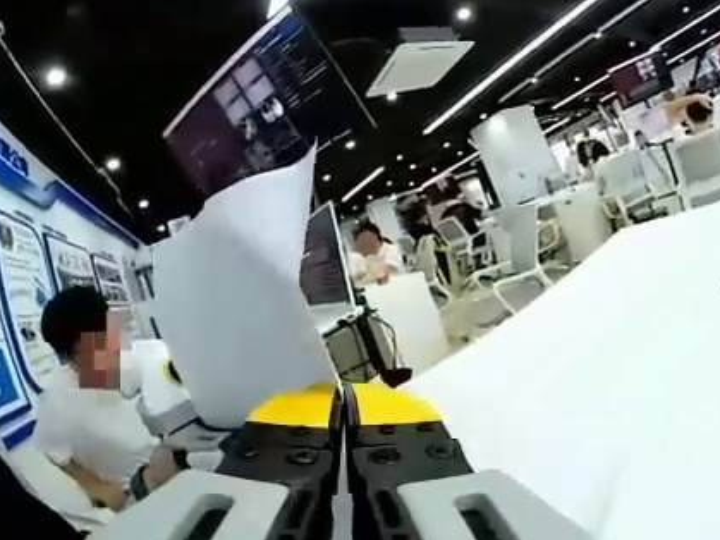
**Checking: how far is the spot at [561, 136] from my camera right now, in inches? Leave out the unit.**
209.0

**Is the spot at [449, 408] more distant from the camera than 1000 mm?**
no

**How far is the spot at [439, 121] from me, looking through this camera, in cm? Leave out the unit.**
485.7

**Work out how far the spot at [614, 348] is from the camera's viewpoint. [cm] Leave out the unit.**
44.8

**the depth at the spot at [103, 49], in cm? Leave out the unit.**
182.4

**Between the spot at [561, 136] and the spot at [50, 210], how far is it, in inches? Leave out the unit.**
284.2

